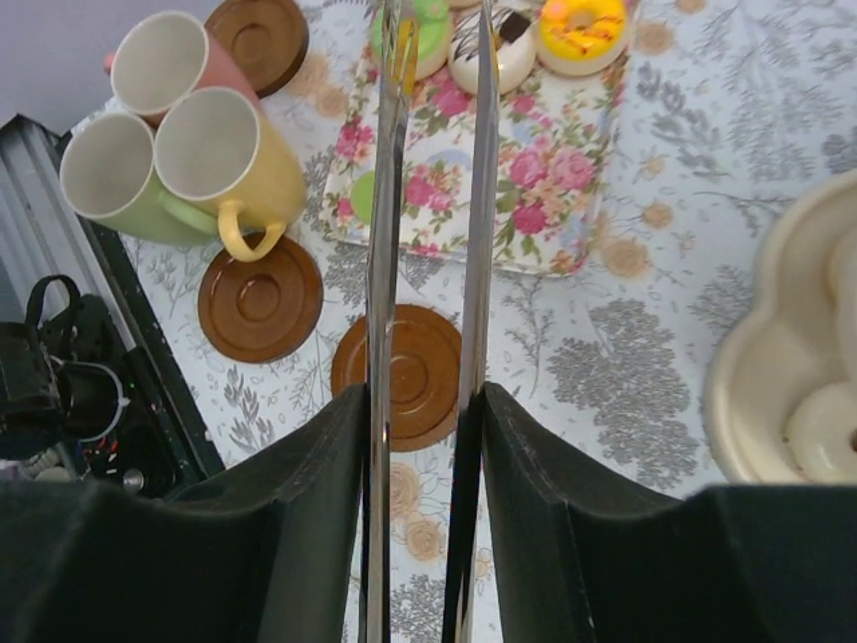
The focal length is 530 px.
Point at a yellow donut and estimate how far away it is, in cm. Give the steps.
Position in the image: (581, 32)
Edge pixels: (538, 38), (627, 38)
Size in pixels = 627 - 538 = 89 px
Physical size ≈ 6.3 cm
Distance = focal length × physical size / size in pixels = 530 × 6.3 / 89 = 37.5 cm
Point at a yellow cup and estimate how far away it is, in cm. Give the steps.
Position in the image: (221, 157)
Edge pixels: (196, 204), (274, 128)
Size in pixels = √((274 - 196)² + (204 - 128)²) = 109 px
Physical size ≈ 7.6 cm
Distance = focal length × physical size / size in pixels = 530 × 7.6 / 109 = 37.0 cm
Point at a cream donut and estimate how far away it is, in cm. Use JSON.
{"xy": [513, 34], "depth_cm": 38.8}
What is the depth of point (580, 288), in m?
0.383
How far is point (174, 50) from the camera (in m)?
0.380
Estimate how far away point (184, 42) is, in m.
0.378
